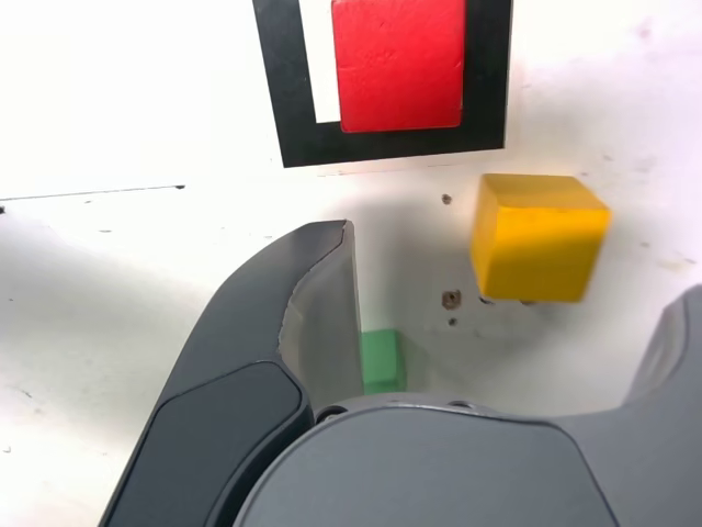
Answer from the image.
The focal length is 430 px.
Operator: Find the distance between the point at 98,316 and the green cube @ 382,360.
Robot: The real-world distance between the point at 98,316 and the green cube @ 382,360 is approximately 0.168 metres.
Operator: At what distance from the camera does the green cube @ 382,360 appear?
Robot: In camera coordinates, the green cube @ 382,360 has a depth of 0.218 metres.
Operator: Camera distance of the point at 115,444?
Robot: The z-distance from the camera to the point at 115,444 is 0.309 metres.
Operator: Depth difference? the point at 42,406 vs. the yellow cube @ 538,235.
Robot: Seen from the camera, the point at 42,406 lies further off than the yellow cube @ 538,235 by about 0.138 metres.
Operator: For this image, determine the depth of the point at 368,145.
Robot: The point at 368,145 is at a depth of 0.187 metres.
